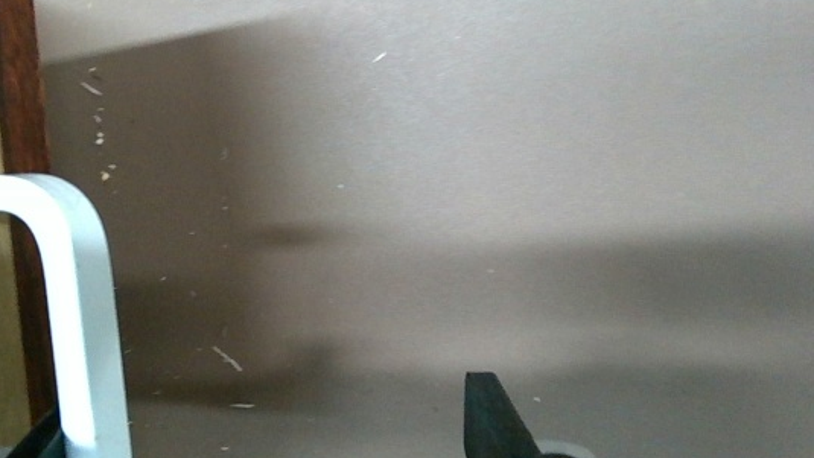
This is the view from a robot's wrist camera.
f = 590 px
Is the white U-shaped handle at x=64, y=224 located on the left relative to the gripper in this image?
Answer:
Yes.
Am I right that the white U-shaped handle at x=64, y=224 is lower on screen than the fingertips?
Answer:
No.
